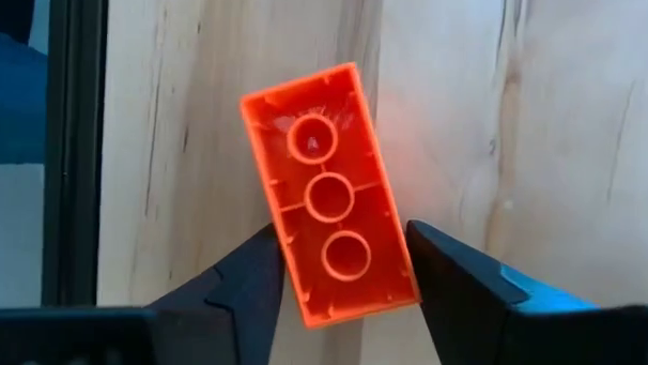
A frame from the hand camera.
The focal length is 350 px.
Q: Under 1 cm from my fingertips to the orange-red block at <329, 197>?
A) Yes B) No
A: B)
